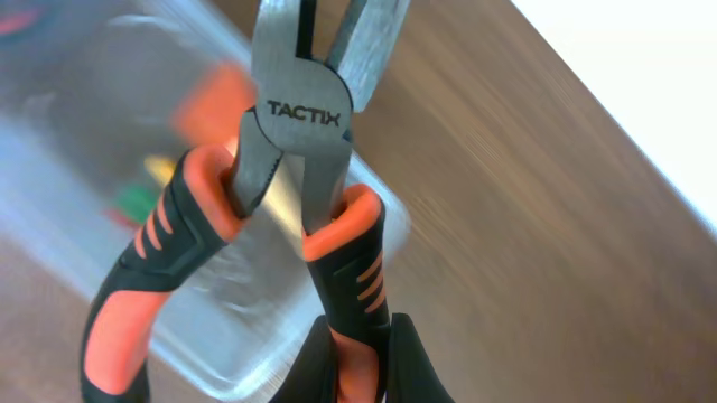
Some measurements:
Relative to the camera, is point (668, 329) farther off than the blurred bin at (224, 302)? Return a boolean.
True
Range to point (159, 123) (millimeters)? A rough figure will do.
333
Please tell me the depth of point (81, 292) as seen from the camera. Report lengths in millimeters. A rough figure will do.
323
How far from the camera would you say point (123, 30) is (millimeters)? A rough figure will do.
330
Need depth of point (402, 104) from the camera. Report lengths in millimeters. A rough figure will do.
365
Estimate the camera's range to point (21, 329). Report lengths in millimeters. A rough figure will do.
316
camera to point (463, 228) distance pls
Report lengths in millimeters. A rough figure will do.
371
